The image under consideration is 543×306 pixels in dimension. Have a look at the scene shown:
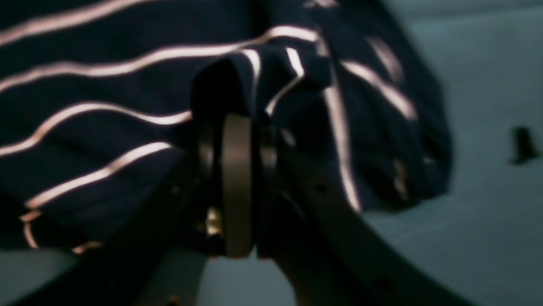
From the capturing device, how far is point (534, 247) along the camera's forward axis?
0.588 feet

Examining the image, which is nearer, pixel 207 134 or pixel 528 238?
pixel 207 134

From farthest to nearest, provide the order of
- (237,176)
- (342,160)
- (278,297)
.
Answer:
1. (278,297)
2. (342,160)
3. (237,176)

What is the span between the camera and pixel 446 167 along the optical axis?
173mm

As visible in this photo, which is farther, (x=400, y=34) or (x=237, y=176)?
(x=400, y=34)

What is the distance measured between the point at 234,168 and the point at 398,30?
12.7 cm

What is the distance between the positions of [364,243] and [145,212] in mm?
45

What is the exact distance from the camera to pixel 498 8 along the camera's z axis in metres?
0.17

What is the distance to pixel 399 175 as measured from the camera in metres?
0.15

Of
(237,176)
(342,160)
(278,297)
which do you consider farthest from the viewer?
(278,297)

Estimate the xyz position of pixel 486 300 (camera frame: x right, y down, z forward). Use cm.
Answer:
(10.9, 7.5, 18.1)

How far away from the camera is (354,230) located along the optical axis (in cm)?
6.8

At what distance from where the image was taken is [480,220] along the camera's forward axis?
18.0cm

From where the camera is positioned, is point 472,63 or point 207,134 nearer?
point 207,134

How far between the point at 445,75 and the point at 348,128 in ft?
0.22

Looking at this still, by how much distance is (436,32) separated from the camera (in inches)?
6.90

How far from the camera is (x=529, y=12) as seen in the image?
0.568 ft

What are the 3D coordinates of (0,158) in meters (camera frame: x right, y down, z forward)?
(-0.127, 0.003, 0.150)

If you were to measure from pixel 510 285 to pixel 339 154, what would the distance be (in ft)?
0.39

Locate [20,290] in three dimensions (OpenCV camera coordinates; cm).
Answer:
(-15.4, 8.4, 19.8)

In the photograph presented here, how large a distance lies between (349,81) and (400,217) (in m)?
0.08

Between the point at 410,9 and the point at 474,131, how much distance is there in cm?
6.8

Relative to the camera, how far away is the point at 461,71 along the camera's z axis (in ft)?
0.58
